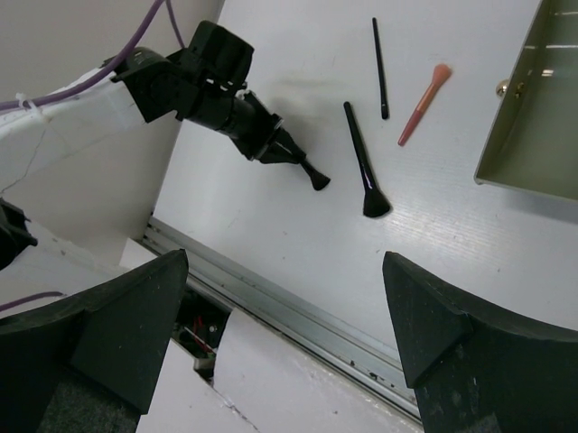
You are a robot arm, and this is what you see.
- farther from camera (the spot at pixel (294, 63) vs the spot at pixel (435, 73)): the spot at pixel (294, 63)
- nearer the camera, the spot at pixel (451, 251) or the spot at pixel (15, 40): the spot at pixel (451, 251)
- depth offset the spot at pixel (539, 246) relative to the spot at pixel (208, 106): -0.072 m
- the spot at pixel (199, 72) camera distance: 0.420 m
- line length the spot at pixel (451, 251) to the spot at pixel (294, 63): 0.428 m
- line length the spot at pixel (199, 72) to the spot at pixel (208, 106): 0.043 m
